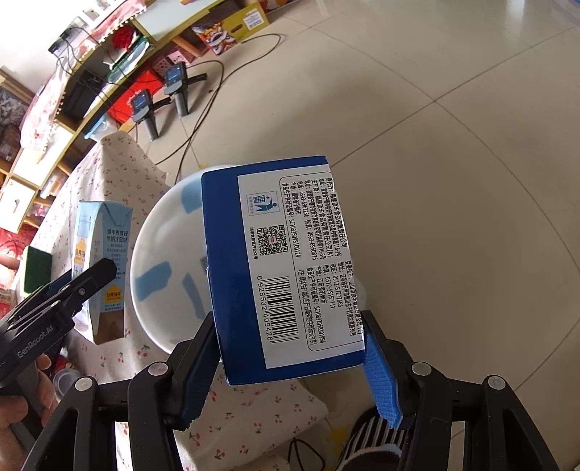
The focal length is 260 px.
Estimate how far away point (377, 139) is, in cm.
53.5
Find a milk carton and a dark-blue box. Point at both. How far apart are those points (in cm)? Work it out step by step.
Milk carton: at (115, 240), depth ≈ 18.0 cm
Dark-blue box: at (279, 261), depth ≈ 10.3 cm
Gap across the image ≈ 14.1 cm
Depth gap = 18.0 - 10.3 = 7.7 cm
Distance = √(gap across the image² + depth gap²) = √(14.1² + 7.7²) = 16.1 cm
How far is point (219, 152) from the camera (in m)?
0.680
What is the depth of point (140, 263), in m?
0.249
